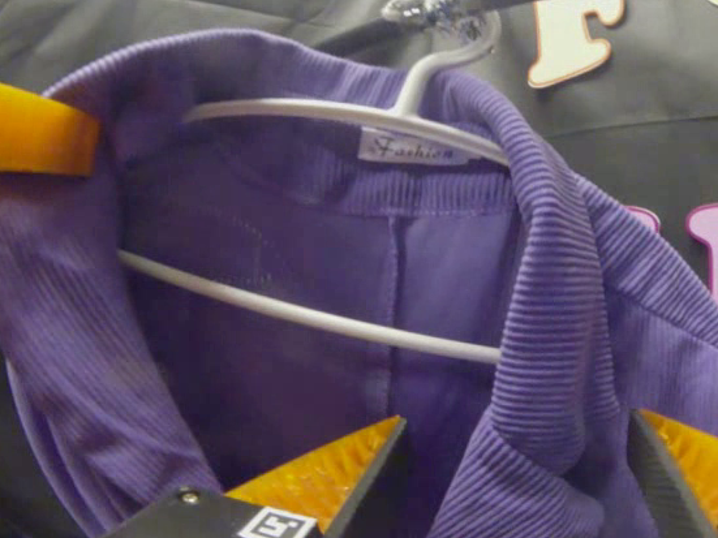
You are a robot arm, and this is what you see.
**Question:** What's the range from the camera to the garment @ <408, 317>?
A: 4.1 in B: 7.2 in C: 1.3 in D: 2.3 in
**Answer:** B: 7.2 in

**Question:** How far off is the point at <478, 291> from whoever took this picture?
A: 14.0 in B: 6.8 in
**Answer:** B: 6.8 in

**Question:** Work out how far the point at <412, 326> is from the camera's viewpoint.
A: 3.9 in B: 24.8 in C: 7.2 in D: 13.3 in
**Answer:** C: 7.2 in

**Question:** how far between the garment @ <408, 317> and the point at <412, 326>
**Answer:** 0.2 in

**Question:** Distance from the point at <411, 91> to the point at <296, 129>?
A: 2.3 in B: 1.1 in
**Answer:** A: 2.3 in

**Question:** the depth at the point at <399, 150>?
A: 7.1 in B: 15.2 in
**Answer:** A: 7.1 in

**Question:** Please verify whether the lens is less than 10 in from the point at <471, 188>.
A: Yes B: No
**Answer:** A: Yes

